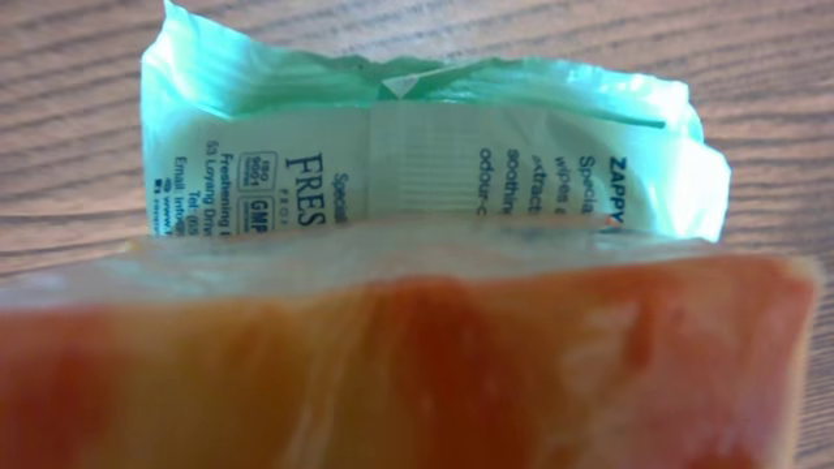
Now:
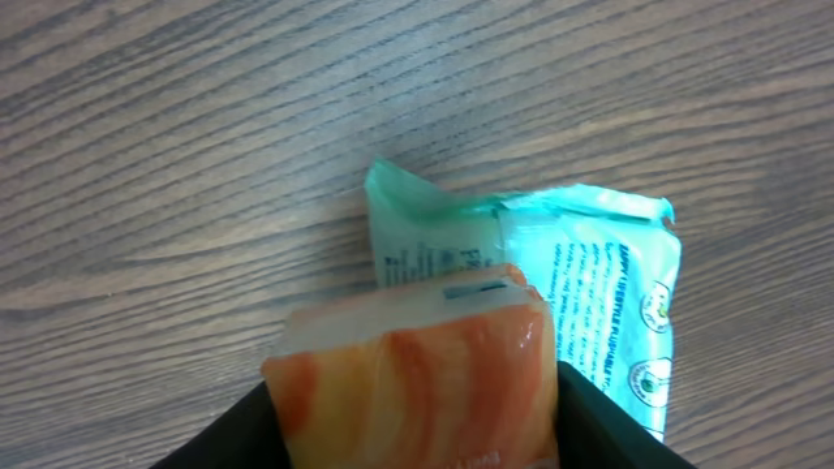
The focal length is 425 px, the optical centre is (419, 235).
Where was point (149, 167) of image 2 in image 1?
[17, 91]
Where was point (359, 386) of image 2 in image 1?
moved
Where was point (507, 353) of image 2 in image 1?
moved
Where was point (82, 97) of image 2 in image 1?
out of view
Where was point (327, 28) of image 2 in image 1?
out of view
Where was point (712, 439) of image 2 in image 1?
out of view
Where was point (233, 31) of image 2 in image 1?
out of view
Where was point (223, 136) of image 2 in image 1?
[129, 64]
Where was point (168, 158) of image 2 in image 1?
[47, 83]
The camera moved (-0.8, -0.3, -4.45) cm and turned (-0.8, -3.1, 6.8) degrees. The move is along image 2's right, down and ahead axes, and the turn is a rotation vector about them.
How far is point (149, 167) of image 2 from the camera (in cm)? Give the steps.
Same point in image 1: (17, 91)
Lens distortion: small
With the camera's turn undone = (17, 91) rotated by (0.8, 3.1, -6.8) degrees = (43, 137)
Parallax in x = 43 - 149 = -106 px
Pixels from centre = 43 - 419 = -376 px
Depth = (focal length * move right - pixels from centre * move ahead) / parallax = (425 * (-0.8) - (-376) * (-4.45)) / (-106) = (-340 - 1673.2) / (-106) = -2013.2 / (-106) = 19.0 cm
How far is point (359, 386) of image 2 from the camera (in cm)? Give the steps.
Same point in image 1: it moved, so can't triangulate
Depth by eye: about 7.6 cm
